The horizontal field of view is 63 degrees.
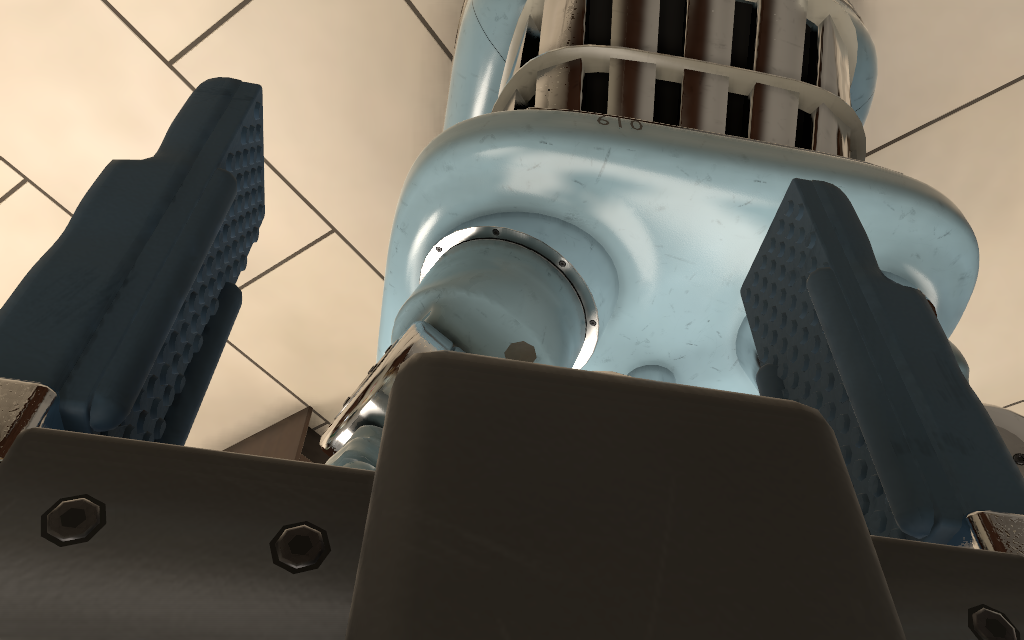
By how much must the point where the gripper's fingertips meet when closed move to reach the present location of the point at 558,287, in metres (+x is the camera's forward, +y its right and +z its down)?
(0.477, 0.033, -0.001)

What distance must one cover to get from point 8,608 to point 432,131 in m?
1.057

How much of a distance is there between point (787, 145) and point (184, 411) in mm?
653

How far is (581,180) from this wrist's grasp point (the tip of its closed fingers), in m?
0.499

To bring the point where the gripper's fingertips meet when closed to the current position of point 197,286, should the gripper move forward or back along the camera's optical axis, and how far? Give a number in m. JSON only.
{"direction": "back", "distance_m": 0.035}

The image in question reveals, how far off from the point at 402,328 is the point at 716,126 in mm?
338

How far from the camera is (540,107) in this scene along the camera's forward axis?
29.28 inches

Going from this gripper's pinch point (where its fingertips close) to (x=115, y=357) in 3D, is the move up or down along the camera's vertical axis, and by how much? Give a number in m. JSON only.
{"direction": "down", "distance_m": 0.027}

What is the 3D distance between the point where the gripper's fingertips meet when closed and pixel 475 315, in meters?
0.446

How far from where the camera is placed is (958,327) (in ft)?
4.212

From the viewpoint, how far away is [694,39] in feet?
2.496

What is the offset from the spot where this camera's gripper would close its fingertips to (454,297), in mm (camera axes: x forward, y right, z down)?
(444, -43, 7)

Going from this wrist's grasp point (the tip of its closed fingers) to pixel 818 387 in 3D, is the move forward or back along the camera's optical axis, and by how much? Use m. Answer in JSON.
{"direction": "back", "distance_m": 0.026}

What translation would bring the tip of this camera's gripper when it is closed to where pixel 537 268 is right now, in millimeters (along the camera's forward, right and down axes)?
(474, 17, -16)

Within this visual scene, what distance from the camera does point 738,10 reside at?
79.5 cm

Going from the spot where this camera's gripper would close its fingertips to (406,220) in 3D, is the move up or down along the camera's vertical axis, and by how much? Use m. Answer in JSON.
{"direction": "up", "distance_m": 0.058}

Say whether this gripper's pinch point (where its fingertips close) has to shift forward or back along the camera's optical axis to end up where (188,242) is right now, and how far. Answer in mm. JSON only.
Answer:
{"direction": "back", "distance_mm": 47}

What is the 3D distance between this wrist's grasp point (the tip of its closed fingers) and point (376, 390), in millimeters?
382

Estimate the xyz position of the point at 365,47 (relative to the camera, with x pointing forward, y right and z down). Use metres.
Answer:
(1.008, -0.177, -0.329)

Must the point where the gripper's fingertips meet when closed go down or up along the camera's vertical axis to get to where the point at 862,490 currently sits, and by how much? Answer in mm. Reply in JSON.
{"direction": "down", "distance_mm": 47}
